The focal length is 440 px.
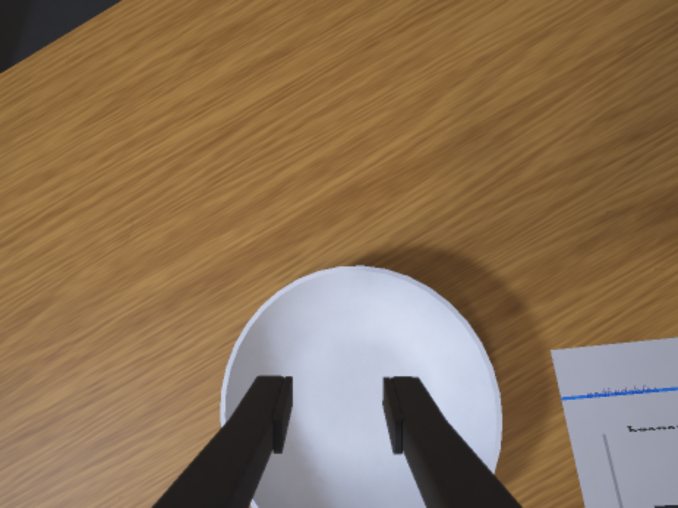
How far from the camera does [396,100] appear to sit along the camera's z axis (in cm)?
32.2

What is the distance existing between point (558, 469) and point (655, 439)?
57 mm

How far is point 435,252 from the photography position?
0.299 meters

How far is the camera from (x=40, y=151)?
356mm

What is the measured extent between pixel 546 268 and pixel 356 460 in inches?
6.76

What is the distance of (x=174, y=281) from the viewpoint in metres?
0.320

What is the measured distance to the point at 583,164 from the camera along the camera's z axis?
0.296 meters

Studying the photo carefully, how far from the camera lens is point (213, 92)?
1.128 feet

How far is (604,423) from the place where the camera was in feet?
0.882

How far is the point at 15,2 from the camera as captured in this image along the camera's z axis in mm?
1179

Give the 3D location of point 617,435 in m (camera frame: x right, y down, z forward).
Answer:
(0.163, 0.106, 0.267)

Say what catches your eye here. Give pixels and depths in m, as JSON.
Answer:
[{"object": "bowl", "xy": [340, 410], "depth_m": 0.286}]

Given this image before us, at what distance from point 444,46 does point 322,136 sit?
0.378 ft

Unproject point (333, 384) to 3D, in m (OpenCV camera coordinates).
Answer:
(-0.004, 0.084, 0.289)
